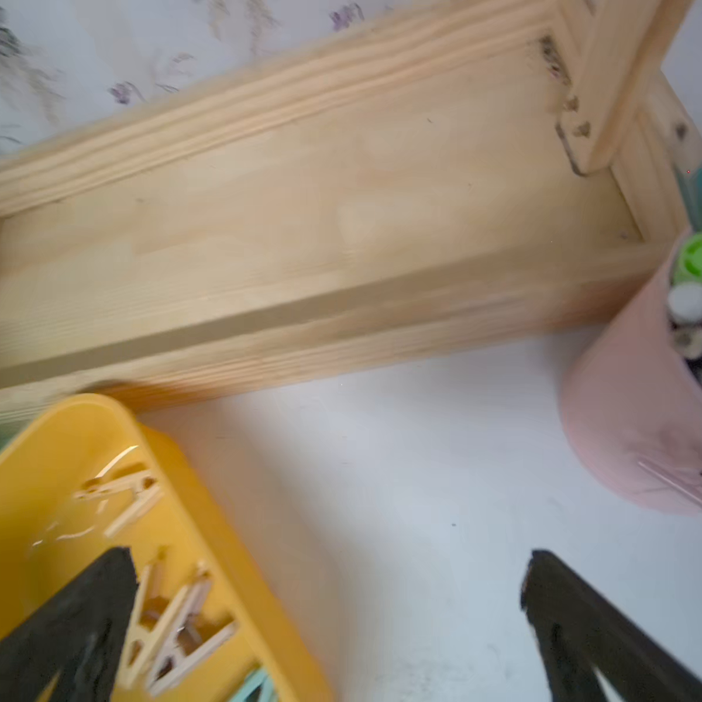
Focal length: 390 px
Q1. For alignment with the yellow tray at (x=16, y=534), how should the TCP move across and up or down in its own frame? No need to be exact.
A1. Left: 20 cm, down: 13 cm

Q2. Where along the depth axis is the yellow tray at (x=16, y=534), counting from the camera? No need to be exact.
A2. Approx. 26 cm

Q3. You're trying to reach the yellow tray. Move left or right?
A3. Left

